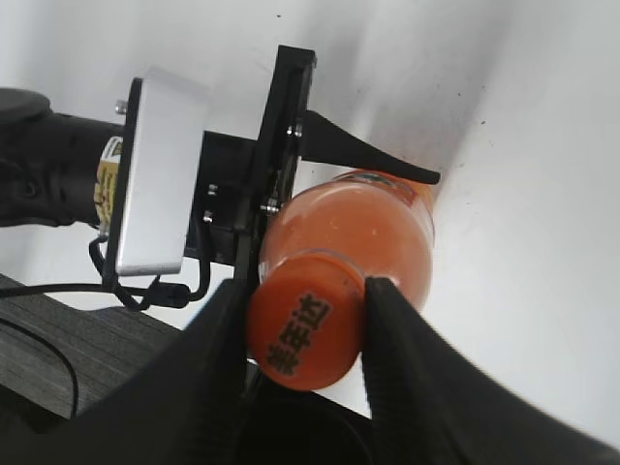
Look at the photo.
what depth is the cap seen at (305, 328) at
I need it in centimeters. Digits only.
10.5

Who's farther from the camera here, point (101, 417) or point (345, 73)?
point (345, 73)

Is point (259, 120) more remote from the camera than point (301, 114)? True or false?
True

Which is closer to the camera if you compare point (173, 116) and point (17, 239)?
point (173, 116)

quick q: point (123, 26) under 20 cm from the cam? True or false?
False

